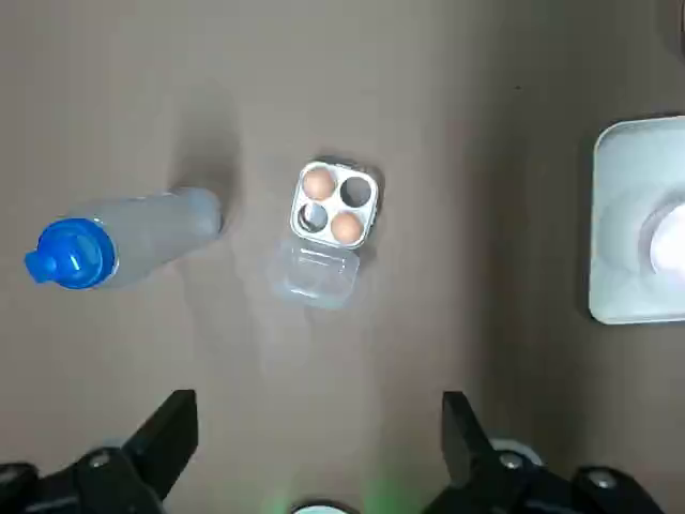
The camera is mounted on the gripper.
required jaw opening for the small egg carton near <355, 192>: 10.9 cm
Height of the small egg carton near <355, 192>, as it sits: 2.9 cm
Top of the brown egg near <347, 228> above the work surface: 4.3 cm
